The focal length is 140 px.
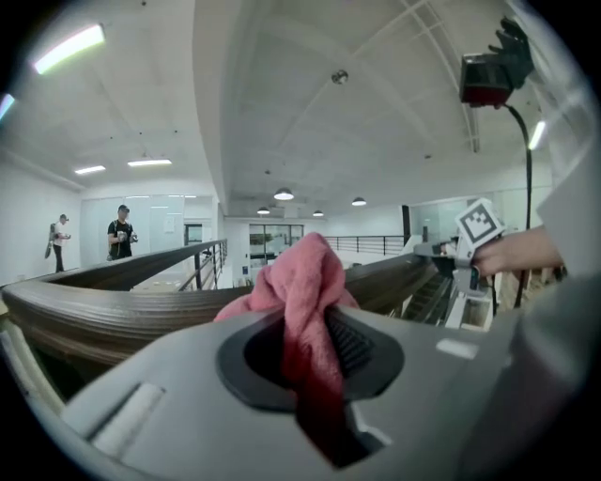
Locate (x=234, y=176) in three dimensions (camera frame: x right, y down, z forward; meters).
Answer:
(-2.553, -2.201, 4.839)

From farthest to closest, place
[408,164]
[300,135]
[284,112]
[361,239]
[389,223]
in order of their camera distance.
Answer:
1. [361,239]
2. [389,223]
3. [408,164]
4. [300,135]
5. [284,112]

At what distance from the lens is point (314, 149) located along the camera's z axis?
3.79 metres

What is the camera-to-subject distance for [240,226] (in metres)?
6.90

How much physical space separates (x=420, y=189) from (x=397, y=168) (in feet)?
3.63

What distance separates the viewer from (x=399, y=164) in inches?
162.37

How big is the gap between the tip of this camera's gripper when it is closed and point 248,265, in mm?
7642

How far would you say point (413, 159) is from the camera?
354.1cm

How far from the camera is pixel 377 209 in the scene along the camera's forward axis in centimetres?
583.8

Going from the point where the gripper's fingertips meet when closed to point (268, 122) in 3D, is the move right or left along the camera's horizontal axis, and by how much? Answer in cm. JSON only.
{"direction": "left", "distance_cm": 76.4}

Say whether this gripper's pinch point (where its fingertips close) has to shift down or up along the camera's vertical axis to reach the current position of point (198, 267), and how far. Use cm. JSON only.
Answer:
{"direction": "down", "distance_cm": 23.4}

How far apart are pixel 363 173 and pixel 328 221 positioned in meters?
4.11

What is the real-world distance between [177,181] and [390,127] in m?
6.30

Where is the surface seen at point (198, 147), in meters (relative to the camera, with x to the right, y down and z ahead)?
(-2.796, -2.367, 2.956)

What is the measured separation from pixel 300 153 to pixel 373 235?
4.60 metres

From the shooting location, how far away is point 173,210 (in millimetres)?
3165

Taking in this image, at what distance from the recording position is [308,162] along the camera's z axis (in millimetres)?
4426

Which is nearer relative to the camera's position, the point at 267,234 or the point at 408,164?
the point at 408,164

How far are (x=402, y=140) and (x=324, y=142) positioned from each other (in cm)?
218.4

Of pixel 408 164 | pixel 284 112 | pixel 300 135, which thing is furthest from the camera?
pixel 408 164

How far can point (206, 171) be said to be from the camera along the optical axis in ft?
12.95

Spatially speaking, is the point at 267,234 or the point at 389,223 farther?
the point at 267,234

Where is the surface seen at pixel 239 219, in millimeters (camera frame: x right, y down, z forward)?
(-3086, -732, 6707)

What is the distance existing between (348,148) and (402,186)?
2.52 m

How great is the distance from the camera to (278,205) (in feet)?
20.65

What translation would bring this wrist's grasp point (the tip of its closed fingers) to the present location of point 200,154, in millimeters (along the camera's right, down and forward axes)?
(-2944, -2367, 3142)

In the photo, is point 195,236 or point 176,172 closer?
point 176,172
